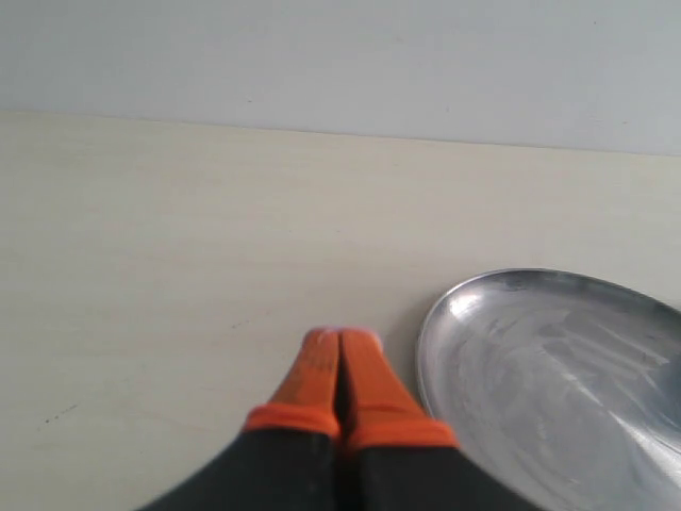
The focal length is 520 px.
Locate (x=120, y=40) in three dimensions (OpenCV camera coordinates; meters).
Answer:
(-0.245, -0.215, 0.595)

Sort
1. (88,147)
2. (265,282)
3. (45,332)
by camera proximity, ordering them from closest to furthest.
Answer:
(45,332) < (265,282) < (88,147)

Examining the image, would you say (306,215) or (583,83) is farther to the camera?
(583,83)

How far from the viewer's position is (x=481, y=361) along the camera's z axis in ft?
1.21

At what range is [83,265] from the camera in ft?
1.35

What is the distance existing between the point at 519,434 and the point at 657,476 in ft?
0.26

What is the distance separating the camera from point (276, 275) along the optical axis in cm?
42.7

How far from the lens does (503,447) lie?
0.31 meters

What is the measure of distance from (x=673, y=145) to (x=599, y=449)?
1.854ft

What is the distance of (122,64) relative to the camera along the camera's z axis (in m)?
0.61

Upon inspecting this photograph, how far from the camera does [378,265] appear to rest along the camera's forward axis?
45.3 cm

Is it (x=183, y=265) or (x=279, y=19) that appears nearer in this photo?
(x=183, y=265)

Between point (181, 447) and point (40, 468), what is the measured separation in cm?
7.0

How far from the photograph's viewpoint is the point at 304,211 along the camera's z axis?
514 mm

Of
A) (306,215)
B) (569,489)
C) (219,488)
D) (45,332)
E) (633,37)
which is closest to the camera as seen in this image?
(219,488)

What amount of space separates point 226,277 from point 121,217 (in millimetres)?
126

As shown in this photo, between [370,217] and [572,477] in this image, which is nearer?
[572,477]

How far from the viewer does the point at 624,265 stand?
0.49 meters

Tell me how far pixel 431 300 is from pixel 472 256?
0.273 feet

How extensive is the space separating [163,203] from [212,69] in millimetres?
206

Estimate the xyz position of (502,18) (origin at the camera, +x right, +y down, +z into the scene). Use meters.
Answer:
(0.190, -0.247, 0.611)

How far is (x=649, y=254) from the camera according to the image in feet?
1.68

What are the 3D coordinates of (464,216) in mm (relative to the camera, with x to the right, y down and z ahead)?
(129, -16, 537)
